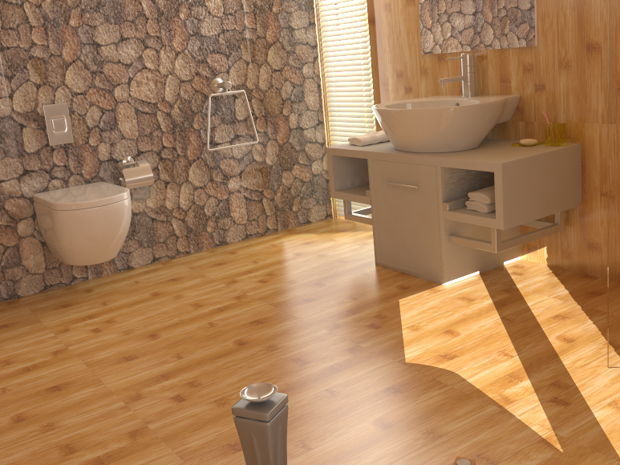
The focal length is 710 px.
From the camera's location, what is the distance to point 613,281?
7.09 feet

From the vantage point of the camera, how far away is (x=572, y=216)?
3.14 m

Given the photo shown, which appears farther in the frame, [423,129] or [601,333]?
[423,129]

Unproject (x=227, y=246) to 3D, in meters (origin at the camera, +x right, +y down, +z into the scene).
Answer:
(-0.48, 0.08, 4.15)

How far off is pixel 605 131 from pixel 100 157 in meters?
2.39

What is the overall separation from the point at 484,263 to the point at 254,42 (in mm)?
1830

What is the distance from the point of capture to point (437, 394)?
7.26ft

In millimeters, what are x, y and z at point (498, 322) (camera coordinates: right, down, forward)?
(708, 339, 2713)

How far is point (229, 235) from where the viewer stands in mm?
4157

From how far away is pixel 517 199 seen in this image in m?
2.84

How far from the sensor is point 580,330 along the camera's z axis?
258 centimetres

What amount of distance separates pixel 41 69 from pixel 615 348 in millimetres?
2785

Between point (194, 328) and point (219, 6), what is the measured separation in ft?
6.26

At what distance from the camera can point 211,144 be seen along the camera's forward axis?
400 cm

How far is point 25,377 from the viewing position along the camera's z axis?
2601 millimetres

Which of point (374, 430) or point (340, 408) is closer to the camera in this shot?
point (374, 430)

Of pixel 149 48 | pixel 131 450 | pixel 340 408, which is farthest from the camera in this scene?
pixel 149 48

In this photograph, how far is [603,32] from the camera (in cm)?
283

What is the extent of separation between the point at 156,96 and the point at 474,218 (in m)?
1.84

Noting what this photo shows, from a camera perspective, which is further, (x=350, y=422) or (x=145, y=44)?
(x=145, y=44)

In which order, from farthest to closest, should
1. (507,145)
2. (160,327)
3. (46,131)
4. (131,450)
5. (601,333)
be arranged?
1. (46,131)
2. (507,145)
3. (160,327)
4. (601,333)
5. (131,450)

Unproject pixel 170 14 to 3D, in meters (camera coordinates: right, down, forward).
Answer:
(-0.74, -1.16, 3.74)

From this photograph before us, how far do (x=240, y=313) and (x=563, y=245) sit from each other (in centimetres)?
147
